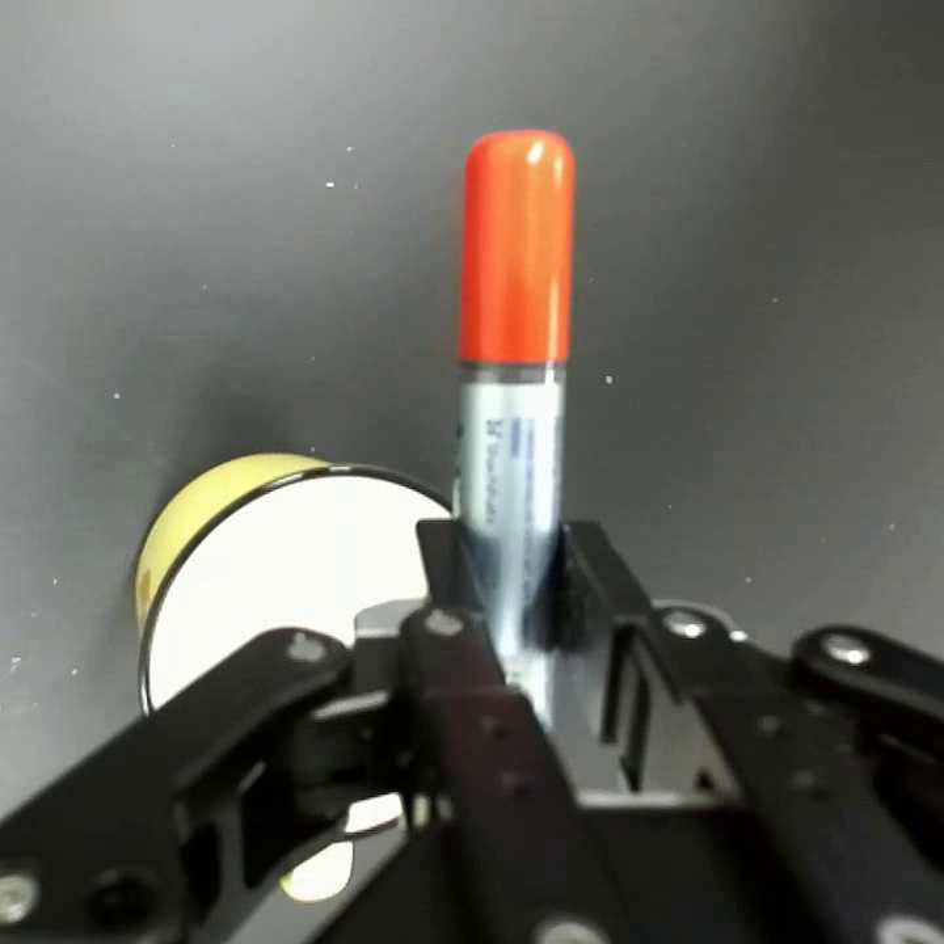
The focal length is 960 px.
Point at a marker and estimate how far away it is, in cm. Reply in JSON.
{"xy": [519, 168], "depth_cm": 15.3}
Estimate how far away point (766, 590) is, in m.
0.377
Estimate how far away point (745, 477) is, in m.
0.367
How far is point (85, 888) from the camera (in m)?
0.083
